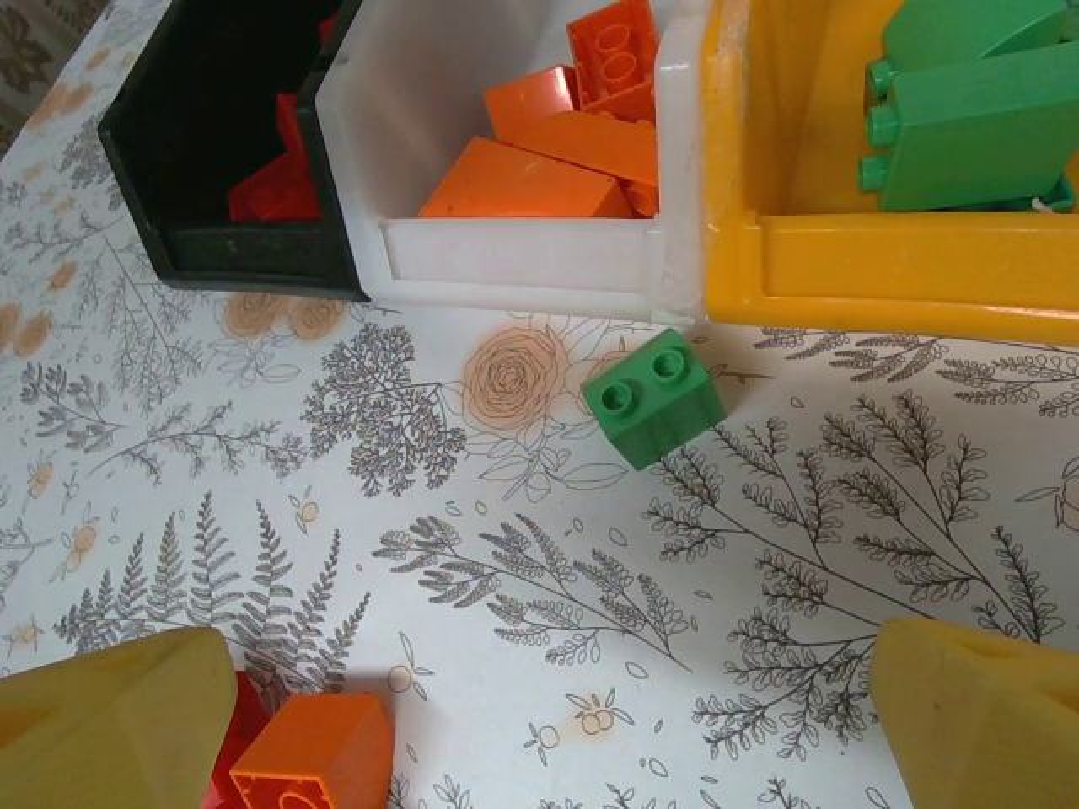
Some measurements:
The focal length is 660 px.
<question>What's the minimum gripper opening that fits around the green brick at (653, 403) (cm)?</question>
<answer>3.1 centimetres</answer>
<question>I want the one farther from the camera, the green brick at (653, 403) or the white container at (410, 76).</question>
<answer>The white container</answer>
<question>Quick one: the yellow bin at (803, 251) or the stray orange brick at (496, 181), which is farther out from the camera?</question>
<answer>The stray orange brick</answer>
